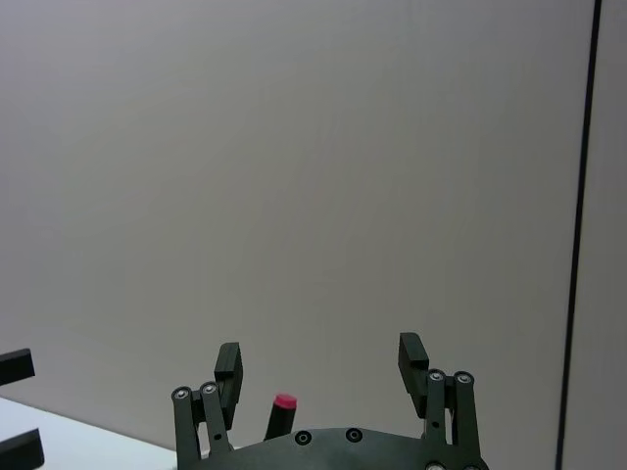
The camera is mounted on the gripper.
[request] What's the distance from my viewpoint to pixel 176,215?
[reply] 15.8 in
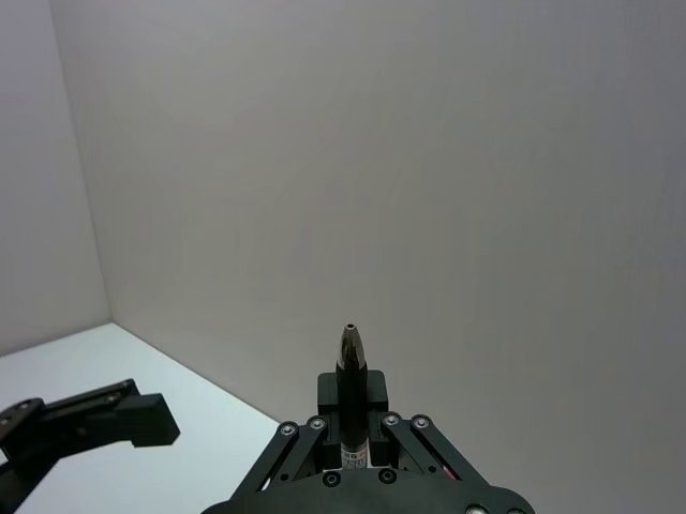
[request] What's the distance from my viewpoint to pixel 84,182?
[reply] 27.9 in
